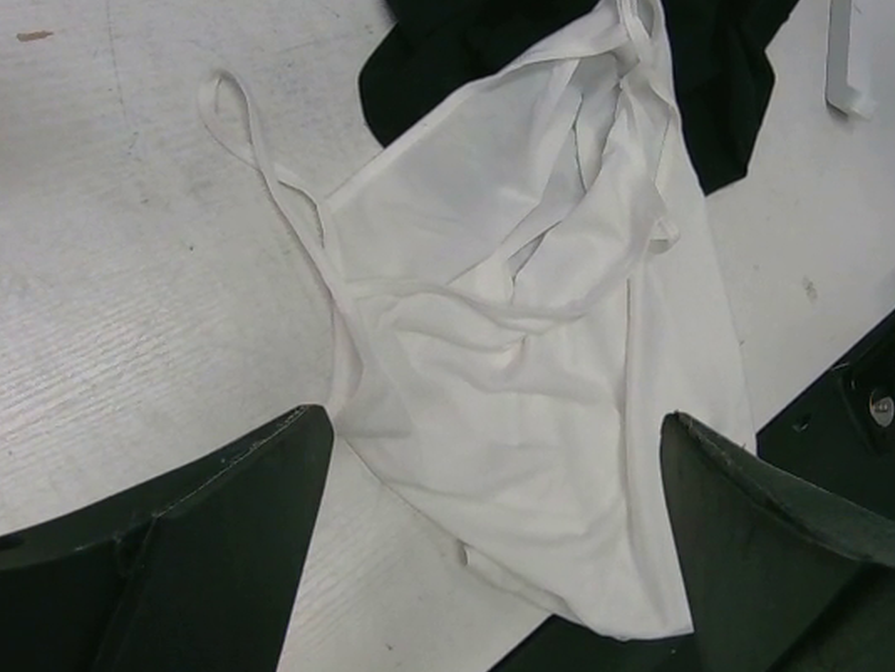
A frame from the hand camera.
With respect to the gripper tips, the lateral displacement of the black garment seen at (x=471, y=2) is two centimetres left.
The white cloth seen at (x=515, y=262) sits twenty-two centimetres from the gripper's fingertips.
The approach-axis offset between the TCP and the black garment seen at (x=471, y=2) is twenty-six centimetres.
